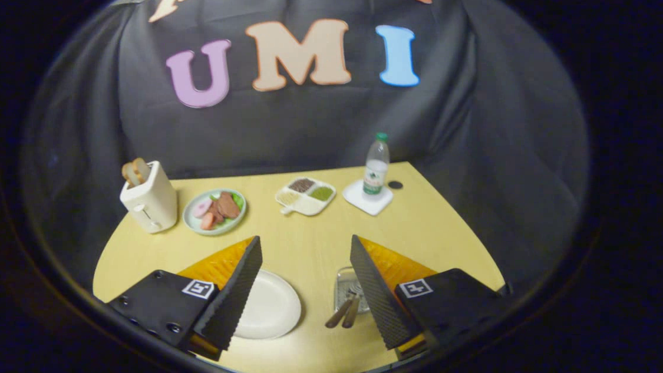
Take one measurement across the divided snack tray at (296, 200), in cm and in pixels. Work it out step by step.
Real size: about 18.3 cm
Edges: (275, 194), (333, 197)
Size in pixels = sqrt((333 - 275)^2 + (197 - 194)^2) = 58 px
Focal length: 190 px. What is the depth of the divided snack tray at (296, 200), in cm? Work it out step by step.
Distance = focal length * real size / size in pixels = 190 * 18.3 / 58 = 59.9 cm
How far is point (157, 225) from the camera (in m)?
0.399
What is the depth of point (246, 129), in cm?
73.7
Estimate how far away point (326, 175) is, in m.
0.729
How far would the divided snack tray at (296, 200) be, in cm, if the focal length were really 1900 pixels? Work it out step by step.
Distance = focal length * real size / size in pixels = 1900 * 18.3 / 58 = 599.5 cm
